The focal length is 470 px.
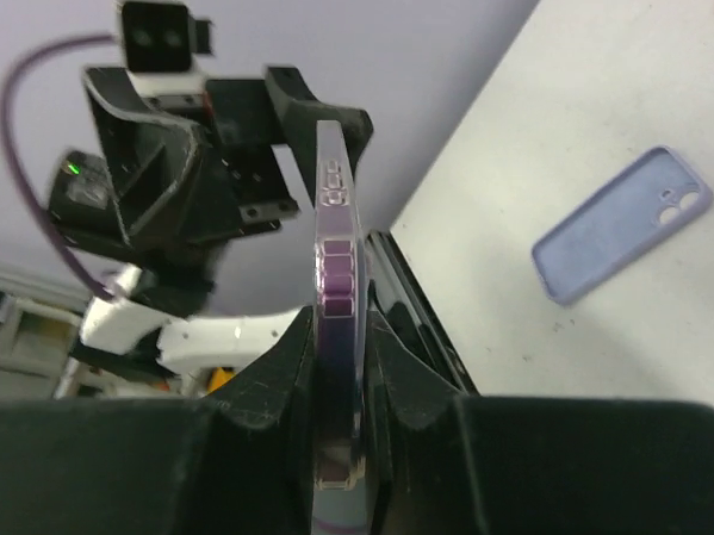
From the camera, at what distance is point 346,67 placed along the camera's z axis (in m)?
0.669

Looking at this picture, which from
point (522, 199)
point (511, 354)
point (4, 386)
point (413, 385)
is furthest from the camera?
point (4, 386)

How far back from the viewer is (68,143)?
61.5 cm

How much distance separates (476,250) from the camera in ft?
1.819

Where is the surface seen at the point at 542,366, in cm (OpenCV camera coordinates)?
(16.7, 8.9, 42.1)

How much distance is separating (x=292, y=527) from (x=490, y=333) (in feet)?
1.449

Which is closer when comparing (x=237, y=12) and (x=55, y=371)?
(x=237, y=12)

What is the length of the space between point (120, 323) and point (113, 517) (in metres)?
0.520

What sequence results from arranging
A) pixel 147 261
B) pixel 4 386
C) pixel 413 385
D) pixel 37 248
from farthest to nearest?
pixel 4 386 > pixel 37 248 > pixel 147 261 > pixel 413 385

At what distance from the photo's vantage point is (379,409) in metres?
0.079

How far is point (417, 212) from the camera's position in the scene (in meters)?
0.706

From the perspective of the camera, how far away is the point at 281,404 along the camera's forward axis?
0.240 ft

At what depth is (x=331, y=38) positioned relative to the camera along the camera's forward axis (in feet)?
2.112

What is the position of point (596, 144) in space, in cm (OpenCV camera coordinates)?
(23.1, -11.9, 45.0)

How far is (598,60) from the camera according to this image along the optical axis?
484 millimetres

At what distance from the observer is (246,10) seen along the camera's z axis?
603mm

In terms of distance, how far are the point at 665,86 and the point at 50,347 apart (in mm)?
2937

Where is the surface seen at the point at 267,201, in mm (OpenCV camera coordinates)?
(-51, -37, 266)

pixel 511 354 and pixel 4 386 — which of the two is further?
pixel 4 386

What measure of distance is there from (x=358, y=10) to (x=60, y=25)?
370mm

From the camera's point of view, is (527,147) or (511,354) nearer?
(511,354)

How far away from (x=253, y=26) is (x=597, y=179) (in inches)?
18.51

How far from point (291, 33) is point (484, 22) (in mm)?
280
